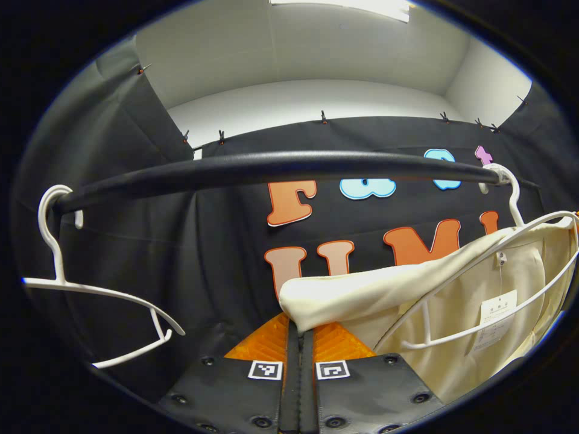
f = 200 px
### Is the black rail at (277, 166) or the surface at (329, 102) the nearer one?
black rail at (277, 166)

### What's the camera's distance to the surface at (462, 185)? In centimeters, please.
58.1

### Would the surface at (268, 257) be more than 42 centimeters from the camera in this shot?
yes

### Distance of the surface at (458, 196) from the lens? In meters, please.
0.575

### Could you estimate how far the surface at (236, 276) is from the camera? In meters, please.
0.668

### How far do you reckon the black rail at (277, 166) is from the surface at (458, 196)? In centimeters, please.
86.2

